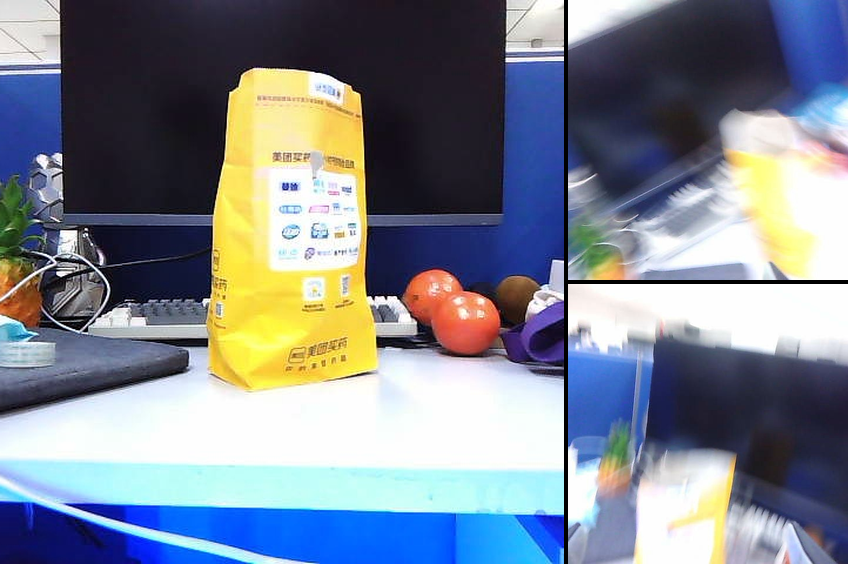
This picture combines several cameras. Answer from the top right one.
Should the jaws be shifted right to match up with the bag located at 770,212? yes
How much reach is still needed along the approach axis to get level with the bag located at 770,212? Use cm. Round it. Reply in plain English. About 32 cm.
